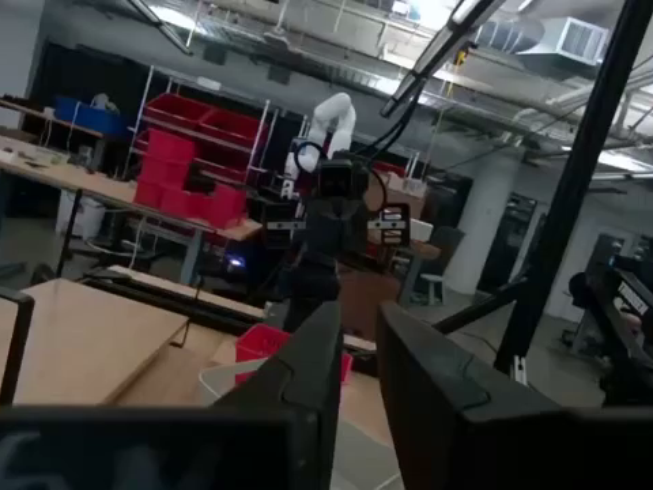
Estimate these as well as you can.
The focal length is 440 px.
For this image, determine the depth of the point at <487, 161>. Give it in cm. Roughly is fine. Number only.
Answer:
499
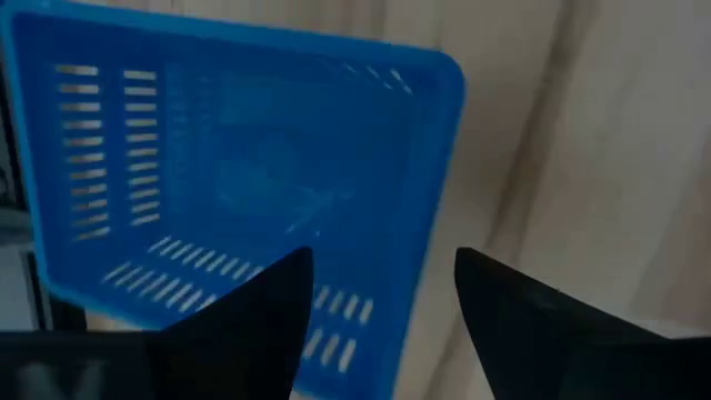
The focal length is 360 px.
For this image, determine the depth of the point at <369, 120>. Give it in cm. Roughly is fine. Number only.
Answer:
14
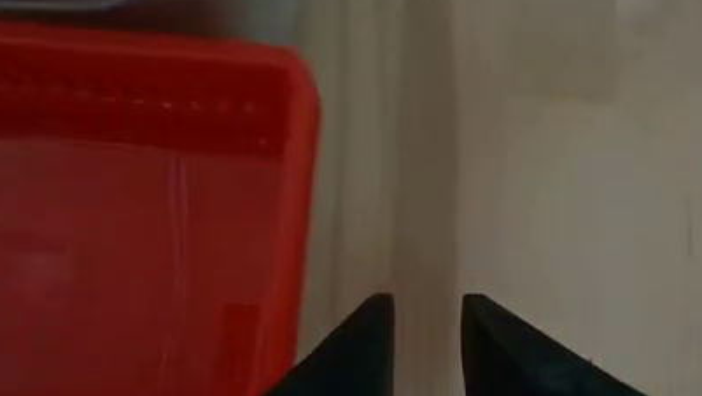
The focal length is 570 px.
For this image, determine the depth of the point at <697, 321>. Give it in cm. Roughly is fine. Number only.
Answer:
22
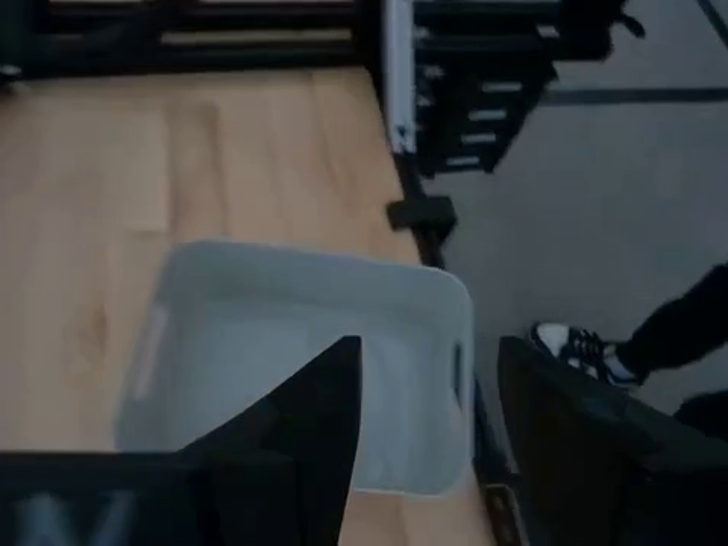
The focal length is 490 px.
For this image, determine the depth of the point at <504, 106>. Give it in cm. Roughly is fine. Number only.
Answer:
58
